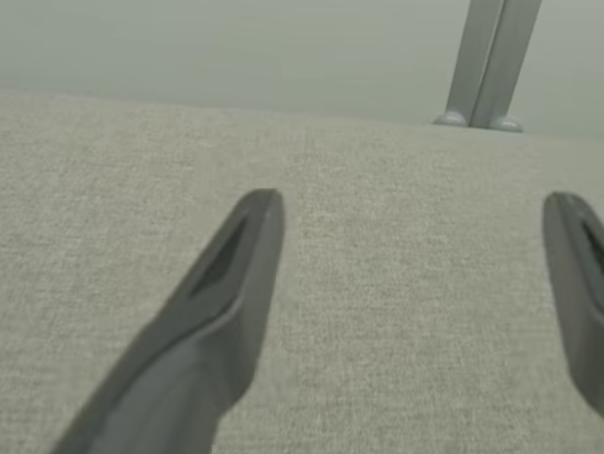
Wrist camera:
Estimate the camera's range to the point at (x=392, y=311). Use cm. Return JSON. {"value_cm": 25.5}
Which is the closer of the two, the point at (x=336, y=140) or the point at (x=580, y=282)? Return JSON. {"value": "point at (x=580, y=282)"}
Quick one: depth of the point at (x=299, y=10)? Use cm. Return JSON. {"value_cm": 65.4}
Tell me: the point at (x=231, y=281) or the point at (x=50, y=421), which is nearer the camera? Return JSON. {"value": "point at (x=231, y=281)"}
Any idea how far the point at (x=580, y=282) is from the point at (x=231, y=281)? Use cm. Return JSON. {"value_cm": 4.6}
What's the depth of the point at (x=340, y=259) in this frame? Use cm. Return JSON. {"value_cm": 27.8}
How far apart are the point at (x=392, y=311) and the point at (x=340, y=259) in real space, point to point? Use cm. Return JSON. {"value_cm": 3.6}
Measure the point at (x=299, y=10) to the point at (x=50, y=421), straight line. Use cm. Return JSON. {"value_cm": 53.0}
